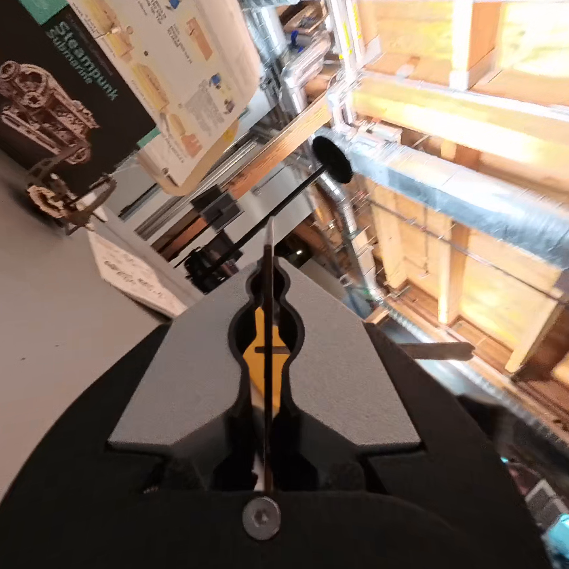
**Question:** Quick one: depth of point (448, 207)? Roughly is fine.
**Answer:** 10 feet.

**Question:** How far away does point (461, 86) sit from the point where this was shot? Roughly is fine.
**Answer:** 9 feet.

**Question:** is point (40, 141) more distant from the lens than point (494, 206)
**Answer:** No.

